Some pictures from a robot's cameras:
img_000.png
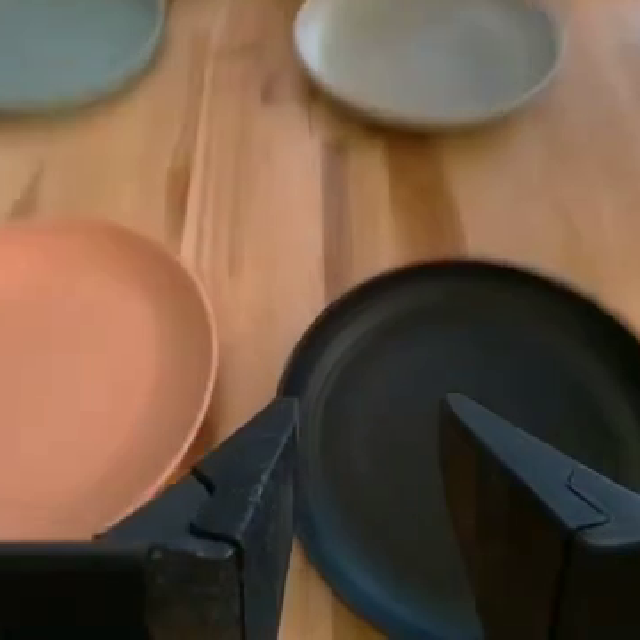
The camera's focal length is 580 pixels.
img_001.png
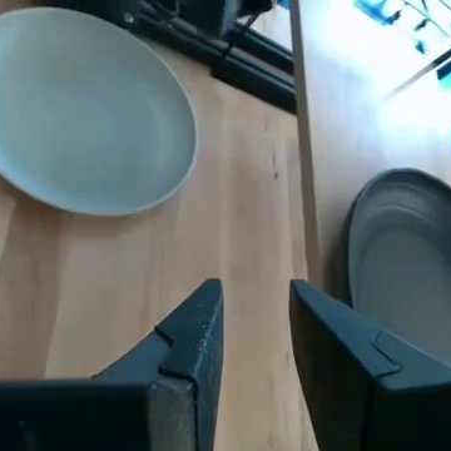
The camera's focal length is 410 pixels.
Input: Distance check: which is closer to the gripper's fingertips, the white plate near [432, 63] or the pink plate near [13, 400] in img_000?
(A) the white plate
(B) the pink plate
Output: B
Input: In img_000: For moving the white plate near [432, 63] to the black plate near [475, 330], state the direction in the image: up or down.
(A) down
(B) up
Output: A
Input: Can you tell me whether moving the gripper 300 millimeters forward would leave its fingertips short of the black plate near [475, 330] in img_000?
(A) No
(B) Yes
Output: A
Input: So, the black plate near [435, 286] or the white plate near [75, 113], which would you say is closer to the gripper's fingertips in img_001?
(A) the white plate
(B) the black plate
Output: B
